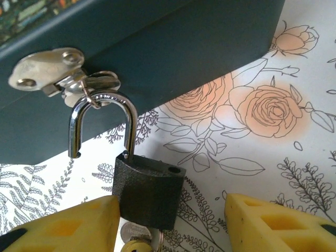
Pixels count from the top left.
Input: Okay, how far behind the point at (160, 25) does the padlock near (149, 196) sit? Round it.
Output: 2 cm
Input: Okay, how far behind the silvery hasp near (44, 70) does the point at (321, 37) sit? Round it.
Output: 4 cm
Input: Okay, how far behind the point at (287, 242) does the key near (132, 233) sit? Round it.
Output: 4 cm
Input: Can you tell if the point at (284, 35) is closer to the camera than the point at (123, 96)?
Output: nope
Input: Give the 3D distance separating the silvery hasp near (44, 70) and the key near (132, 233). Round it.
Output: 8 cm
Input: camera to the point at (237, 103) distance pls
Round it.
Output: 10 cm
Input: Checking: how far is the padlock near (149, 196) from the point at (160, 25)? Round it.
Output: 6 cm
